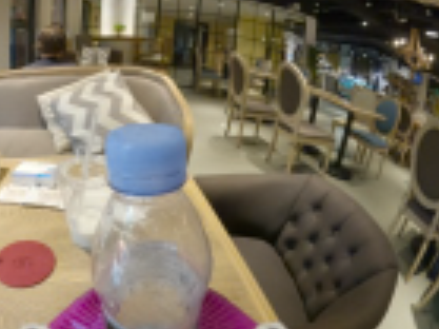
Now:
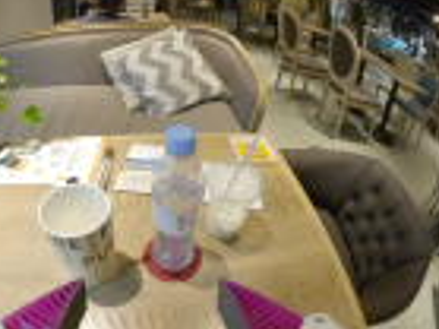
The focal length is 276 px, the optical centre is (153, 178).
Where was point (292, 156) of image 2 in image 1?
[212, 182]
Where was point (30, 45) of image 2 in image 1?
out of view
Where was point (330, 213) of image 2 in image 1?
[266, 242]
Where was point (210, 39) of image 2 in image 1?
[143, 80]
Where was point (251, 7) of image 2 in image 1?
[207, 62]
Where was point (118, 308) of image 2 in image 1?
out of view
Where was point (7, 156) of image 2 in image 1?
out of view
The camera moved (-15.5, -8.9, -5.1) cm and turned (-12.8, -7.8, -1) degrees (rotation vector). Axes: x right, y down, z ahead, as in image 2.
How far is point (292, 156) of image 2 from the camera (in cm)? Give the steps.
Match in image 1: (212, 182)
Lens distortion: too large to triangulate
Depth by eye ≈ 79.2 cm
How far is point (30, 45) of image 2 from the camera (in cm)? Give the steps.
Match in image 1: out of view, so can't triangulate
Depth by eye ≈ 135.9 cm
